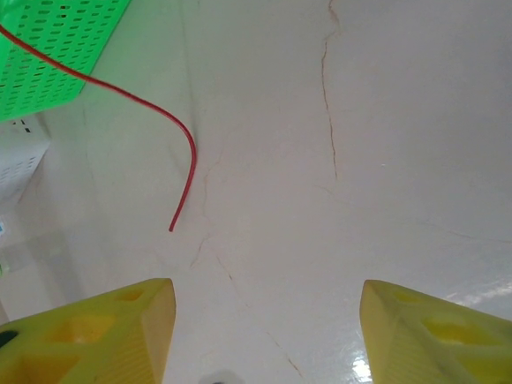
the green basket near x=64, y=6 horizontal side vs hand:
Left
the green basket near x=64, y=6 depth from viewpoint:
21 cm
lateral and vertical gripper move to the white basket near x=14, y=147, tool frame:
Left: 25 cm, then down: 6 cm
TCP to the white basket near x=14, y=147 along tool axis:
25 cm
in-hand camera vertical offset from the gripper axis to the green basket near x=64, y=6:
Up: 7 cm
